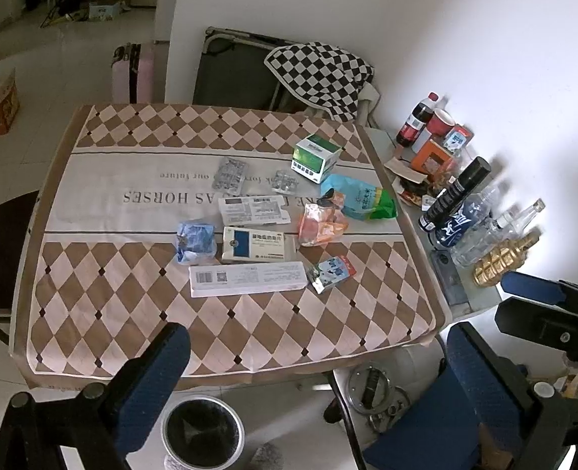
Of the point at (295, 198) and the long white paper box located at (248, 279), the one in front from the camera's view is the long white paper box located at (248, 279).
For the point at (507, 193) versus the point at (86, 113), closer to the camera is the point at (86, 113).
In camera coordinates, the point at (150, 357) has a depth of 8cm.
